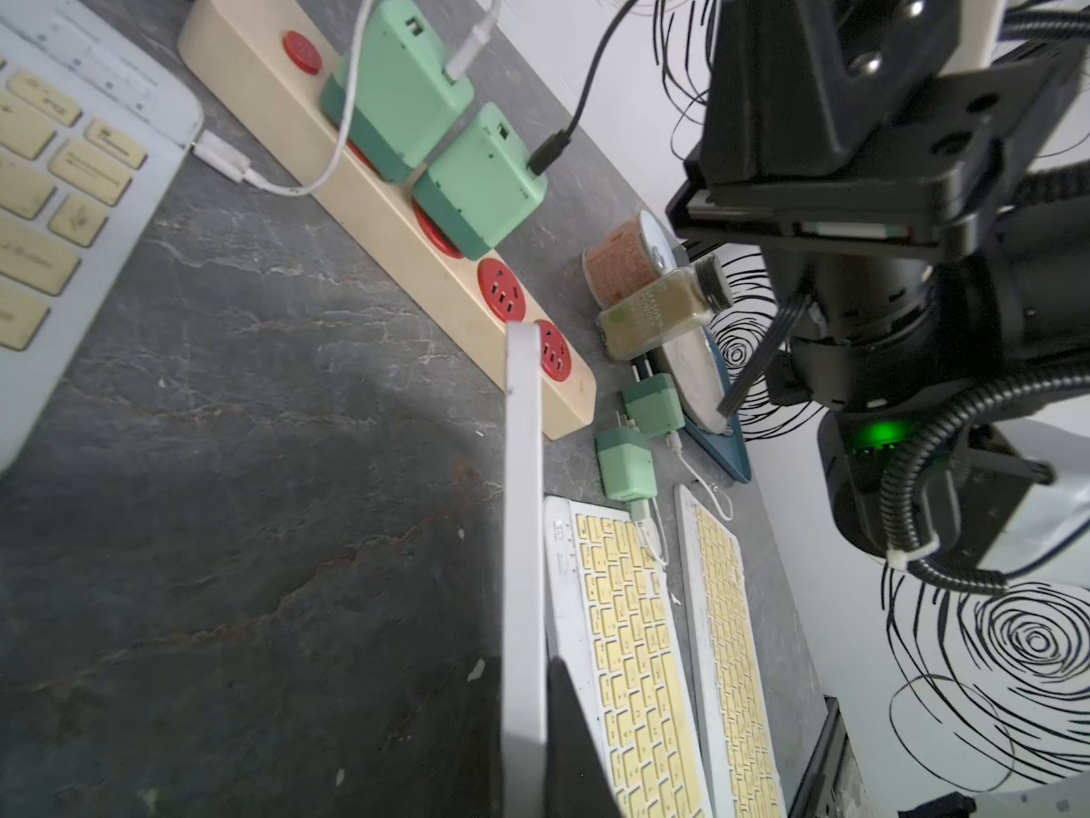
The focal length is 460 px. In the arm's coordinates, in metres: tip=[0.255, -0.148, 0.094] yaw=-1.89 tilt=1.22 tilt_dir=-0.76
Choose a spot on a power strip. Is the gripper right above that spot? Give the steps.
Power strip: pixel (234, 32)
Spot straight below the gripper: (316, 685)
Gap right in the image ≈ -0.094 m
Gap up in the image ≈ 0.190 m
Image right, in the arm's axes = (cos(yaw), sin(yaw)) = (cos(-1.89), sin(-1.89)) = (-0.314, -0.949)
Image up, in the arm's axes = (-sin(yaw), cos(yaw)) = (0.949, -0.314)
Move = gap right * image right + gap up * image up = -0.094 * (-0.314, -0.949) + 0.190 * (0.949, -0.314) = (0.210, 0.030) m
Goal = tip + move = (0.255, -0.148) + (0.210, 0.030) = (0.465, -0.118) m
Length of the move = sqrt(0.210^2 + 0.030^2) = 0.212 m
Lined up (within 0.02 m)? 0.212 >= 0.02, so no
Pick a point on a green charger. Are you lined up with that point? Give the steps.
Green charger: pixel (411, 103)
Spot straight below the gripper: (316, 685)
Gap right in the image ≈ -0.041 m, ignoring height (the point only appears right of the landing spot because of the viewpoint)
Gap up in the image ≈ 0.176 m
Image right, in the arm's axes = (cos(yaw), sin(yaw)) = (cos(-1.89), sin(-1.89)) = (-0.314, -0.949)
Image up, in the arm's axes = (-sin(yaw), cos(yaw)) = (0.949, -0.314)
Move = gap right * image right + gap up * image up = -0.041 * (-0.314, -0.949) + 0.176 * (0.949, -0.314) = (0.180, -0.016) m
Goal = tip + move = (0.255, -0.148) + (0.180, -0.016) = (0.435, -0.164) m
Length of the move = sqrt(0.180^2 + (-0.016)^2) = 0.181 m
Lined up (within 0.02 m)? 0.181 >= 0.02, so no
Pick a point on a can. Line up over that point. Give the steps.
Can: pixel (633, 257)
Spot straight below the gripper: (316, 685)
Gap right in the image ≈ 0.189 m
Gap up in the image ≈ 0.309 m
Image right, in the arm's axes = (cos(yaw), sin(yaw)) = (cos(-1.89), sin(-1.89)) = (-0.314, -0.949)
Image up, in the arm's axes = (-sin(yaw), cos(yaw)) = (0.949, -0.314)
Move = gap right * image right + gap up * image up = 0.189 * (-0.314, -0.949) + 0.309 * (0.949, -0.314) = (0.234, -0.276) m
Goal = tip + move = (0.255, -0.148) + (0.234, -0.276) = (0.489, -0.424) m
Length of the move = sqrt(0.234^2 + (-0.276)^2) = 0.362 m
Already lined up (within 0.02 m)? 0.362 >= 0.02, so no
